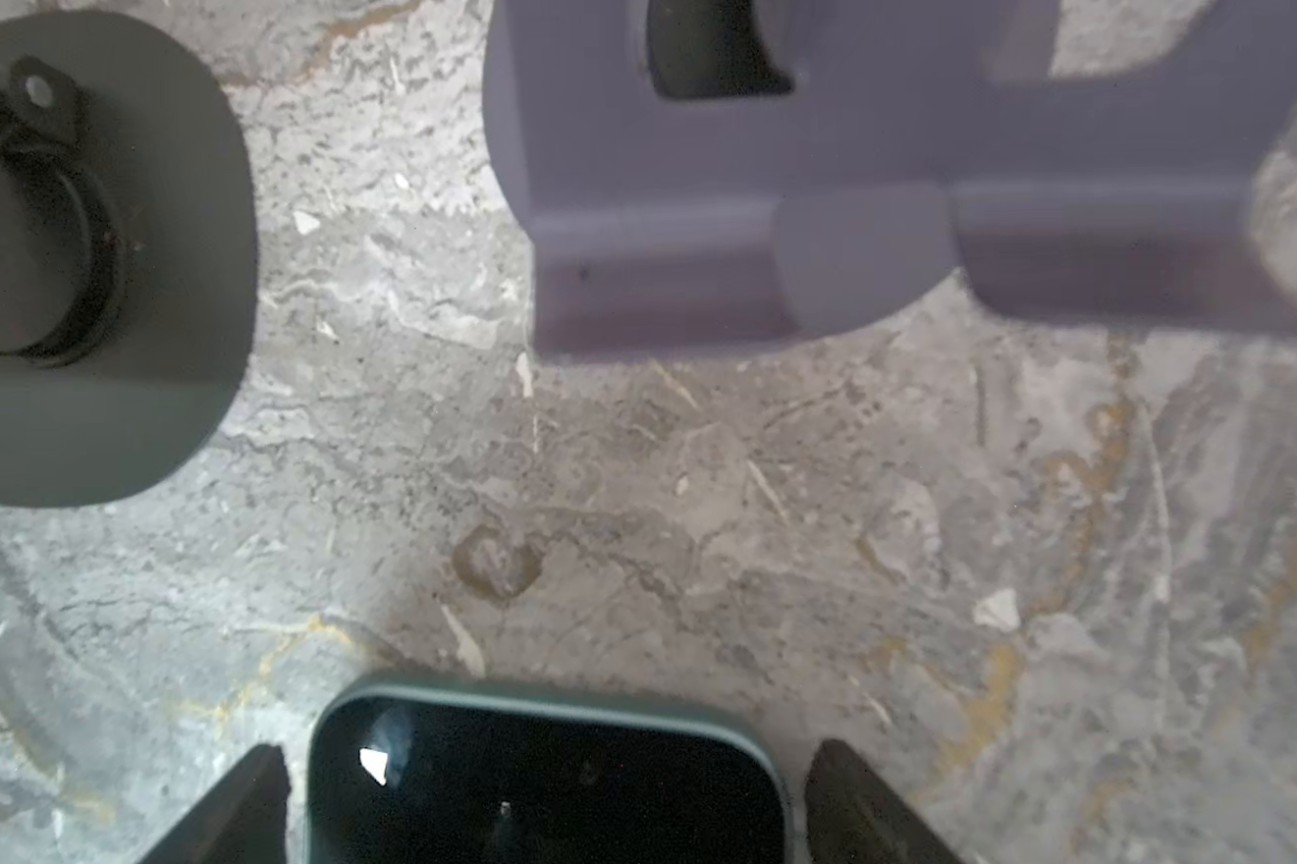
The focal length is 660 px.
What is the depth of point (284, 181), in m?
0.11
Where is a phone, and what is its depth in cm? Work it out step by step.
Location: (548, 842)
Edge pixels: (306, 840), (789, 840)
Size in the image = 789 - 306 = 483 px
Actual size: about 7.3 cm
Distance from the camera = focal length * actual size / size in the image = 660 * 7.3 / 483 = 10.0 cm
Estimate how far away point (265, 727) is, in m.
0.11
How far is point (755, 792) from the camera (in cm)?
9.1
